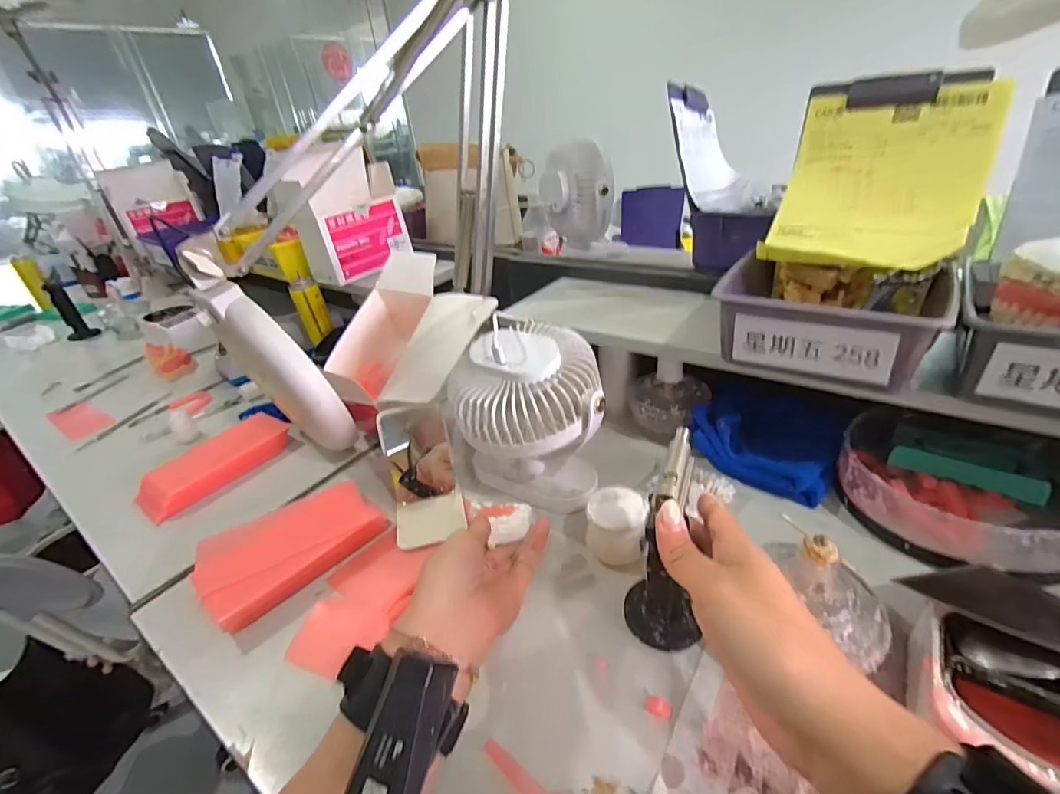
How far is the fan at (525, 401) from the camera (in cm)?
46.2
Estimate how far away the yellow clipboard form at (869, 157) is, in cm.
41.8
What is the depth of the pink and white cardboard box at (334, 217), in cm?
78.0
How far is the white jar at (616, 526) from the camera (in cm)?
41.1
